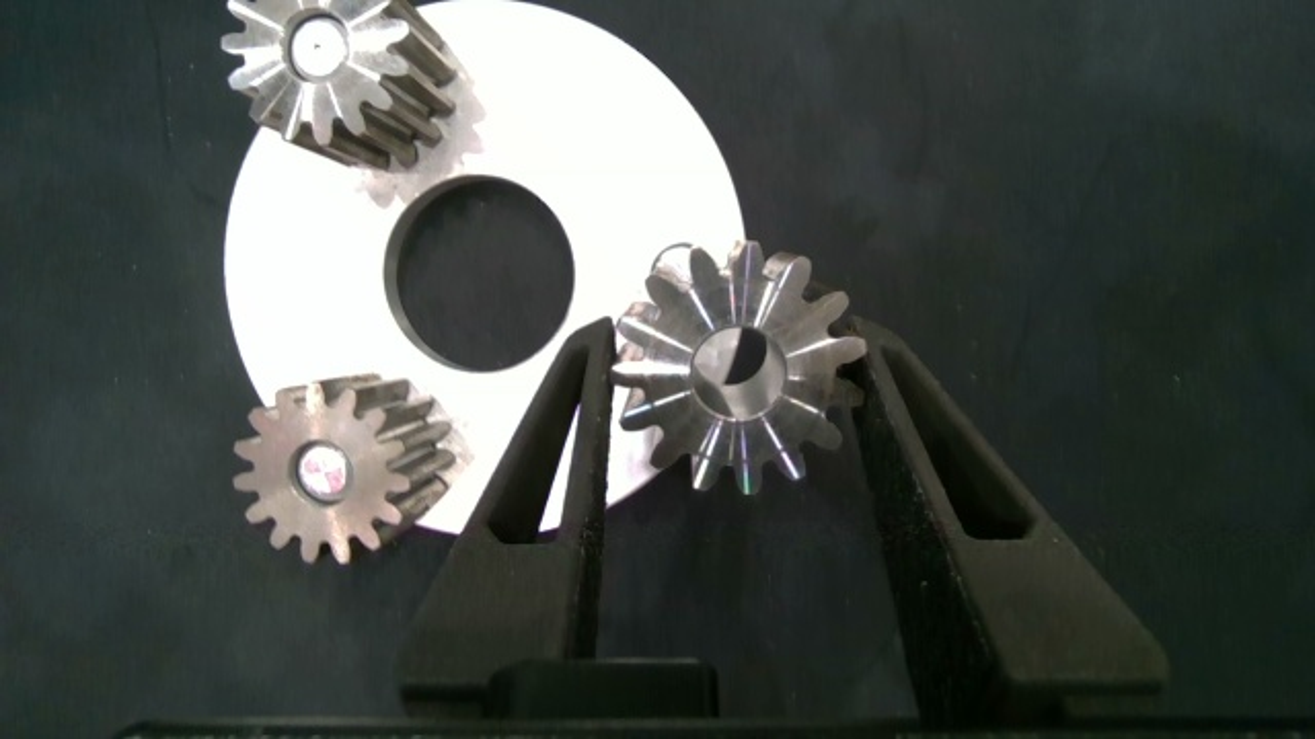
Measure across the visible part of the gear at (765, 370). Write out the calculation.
Actual size ≈ 3.8 cm
Opposite edges: (621, 353), (846, 380)
Apparent size = √((846 - 621)² + (380 - 353)²) = 227 px
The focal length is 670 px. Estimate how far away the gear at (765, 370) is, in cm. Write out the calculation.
Depth = focal length × actual size / apparent size = 670 × 3.8 / 227 = 11.2 cm
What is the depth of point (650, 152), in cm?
17.1
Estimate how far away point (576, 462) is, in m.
0.090
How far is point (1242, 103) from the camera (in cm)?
16.5
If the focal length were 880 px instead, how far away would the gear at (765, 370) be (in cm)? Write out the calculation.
Depth = focal length × actual size / apparent size = 880 × 3.8 / 227 = 14.7 cm
